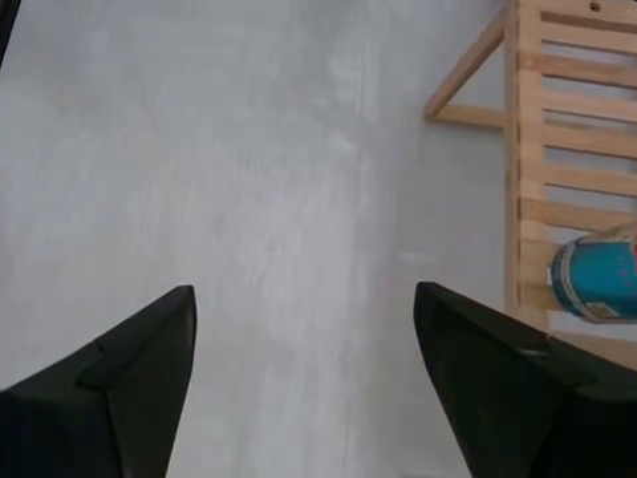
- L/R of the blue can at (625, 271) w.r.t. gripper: Right
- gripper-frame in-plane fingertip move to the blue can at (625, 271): Right 6.4in and down 1.2in
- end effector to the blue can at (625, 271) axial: 3.6in
